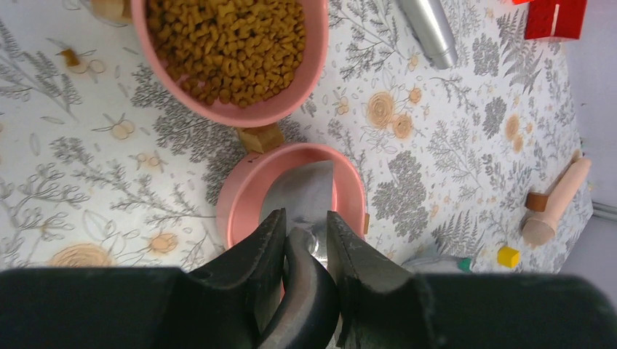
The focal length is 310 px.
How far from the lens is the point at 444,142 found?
412mm

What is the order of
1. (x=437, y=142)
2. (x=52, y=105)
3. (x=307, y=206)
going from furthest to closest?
(x=437, y=142), (x=52, y=105), (x=307, y=206)

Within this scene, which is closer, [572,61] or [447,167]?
[447,167]

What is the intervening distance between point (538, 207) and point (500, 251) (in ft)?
0.350

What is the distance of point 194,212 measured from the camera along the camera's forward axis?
0.259 m

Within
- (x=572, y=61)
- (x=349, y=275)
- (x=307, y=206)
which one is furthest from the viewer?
(x=572, y=61)

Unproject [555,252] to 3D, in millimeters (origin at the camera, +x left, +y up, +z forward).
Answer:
(-574, -175, 723)

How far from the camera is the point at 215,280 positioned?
0.225 feet

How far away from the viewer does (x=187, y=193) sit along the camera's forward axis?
0.253 metres

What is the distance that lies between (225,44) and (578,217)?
0.908 meters

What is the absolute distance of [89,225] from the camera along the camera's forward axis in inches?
8.73

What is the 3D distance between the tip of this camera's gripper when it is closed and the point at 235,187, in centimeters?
10.1

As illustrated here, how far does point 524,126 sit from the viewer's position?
1.694 feet

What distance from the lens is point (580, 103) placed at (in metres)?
0.608

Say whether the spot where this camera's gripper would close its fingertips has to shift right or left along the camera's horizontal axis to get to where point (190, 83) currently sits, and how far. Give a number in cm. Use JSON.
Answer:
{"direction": "left", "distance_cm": 7.4}

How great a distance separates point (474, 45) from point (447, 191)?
19.6cm

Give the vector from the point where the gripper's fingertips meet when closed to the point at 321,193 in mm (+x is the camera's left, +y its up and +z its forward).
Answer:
(-8, 11, 9)

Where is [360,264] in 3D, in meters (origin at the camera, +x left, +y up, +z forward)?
(-0.013, -0.023, 0.083)

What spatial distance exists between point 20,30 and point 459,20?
0.414m

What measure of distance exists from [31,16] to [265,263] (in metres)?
0.216

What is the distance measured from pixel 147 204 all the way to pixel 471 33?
16.35 inches

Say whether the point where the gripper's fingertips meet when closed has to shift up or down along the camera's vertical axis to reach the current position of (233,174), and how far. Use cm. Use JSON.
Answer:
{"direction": "up", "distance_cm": 2.2}

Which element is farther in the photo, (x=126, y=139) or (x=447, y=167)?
(x=447, y=167)

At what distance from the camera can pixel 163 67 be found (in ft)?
0.626

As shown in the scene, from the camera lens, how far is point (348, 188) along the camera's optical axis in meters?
0.286

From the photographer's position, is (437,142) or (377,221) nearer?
(377,221)

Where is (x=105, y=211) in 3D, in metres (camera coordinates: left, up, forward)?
(0.148, -0.024, 0.225)
